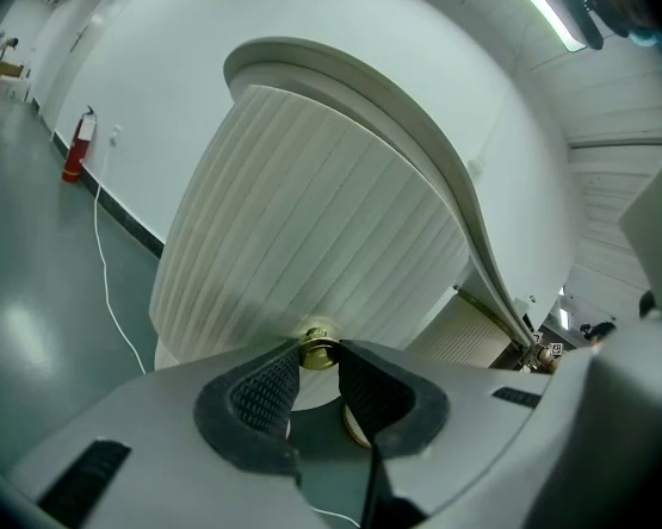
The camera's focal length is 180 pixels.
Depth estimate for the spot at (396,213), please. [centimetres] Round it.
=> 10
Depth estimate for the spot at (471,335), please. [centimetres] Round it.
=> 49
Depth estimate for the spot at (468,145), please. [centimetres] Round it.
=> 69
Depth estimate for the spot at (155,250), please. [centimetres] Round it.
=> 70
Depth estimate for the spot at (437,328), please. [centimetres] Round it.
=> 59
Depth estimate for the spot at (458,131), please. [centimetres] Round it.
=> 66
